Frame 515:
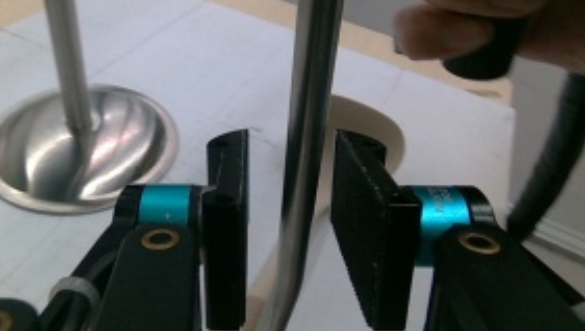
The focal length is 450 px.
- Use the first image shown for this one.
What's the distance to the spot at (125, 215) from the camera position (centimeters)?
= 8.1
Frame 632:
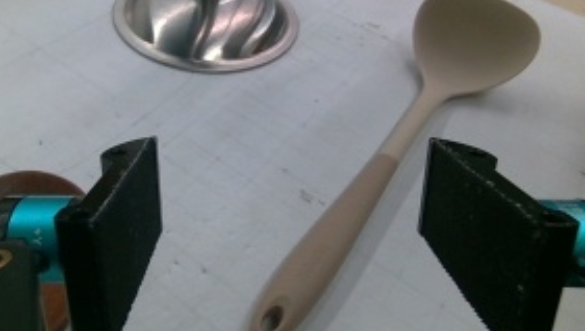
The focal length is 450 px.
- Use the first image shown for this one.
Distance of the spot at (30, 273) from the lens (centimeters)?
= 26.0
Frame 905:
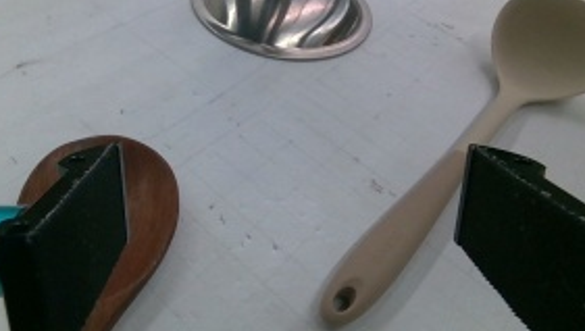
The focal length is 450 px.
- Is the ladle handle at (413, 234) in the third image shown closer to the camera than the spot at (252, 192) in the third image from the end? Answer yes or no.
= Yes.
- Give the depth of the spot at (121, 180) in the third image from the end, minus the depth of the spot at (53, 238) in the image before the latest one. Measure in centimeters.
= 24.7
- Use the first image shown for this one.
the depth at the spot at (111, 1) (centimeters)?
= 51.8
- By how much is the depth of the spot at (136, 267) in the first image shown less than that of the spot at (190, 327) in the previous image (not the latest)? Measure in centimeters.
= 14.0
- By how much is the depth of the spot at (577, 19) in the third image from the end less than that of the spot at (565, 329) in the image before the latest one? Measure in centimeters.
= 7.8
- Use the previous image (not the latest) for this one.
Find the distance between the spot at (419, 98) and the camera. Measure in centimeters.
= 32.7
